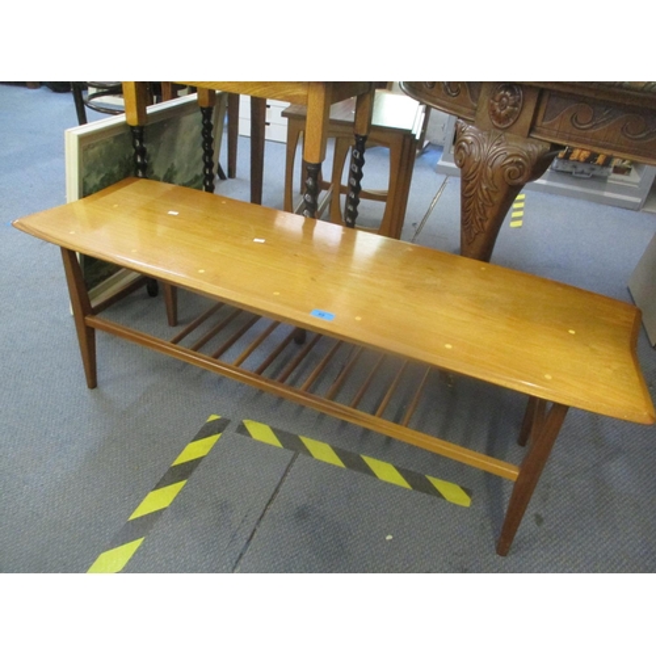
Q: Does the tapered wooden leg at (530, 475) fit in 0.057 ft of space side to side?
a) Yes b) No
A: b
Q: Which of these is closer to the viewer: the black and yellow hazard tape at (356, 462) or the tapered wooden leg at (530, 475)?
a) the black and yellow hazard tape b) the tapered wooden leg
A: b
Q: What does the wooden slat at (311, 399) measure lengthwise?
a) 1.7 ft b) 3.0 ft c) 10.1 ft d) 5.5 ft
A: b
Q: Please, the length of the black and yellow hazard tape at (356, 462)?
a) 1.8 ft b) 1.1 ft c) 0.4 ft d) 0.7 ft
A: a
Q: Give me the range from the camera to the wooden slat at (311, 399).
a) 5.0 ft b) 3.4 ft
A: a
